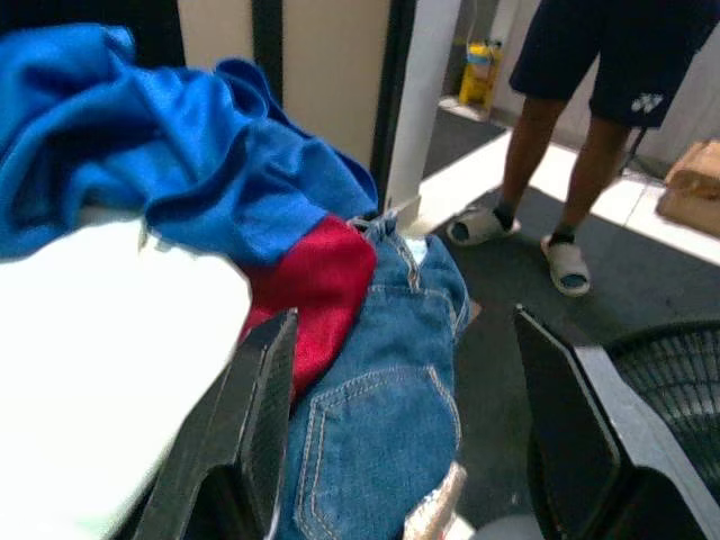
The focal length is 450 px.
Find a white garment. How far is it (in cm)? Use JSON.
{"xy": [120, 325], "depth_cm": 17.1}
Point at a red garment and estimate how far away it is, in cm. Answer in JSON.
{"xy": [323, 276], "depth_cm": 22.9}
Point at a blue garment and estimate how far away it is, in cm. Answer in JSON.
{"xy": [374, 439], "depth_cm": 21.0}
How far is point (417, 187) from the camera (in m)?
1.301
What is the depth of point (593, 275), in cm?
125.3
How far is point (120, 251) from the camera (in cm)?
18.6
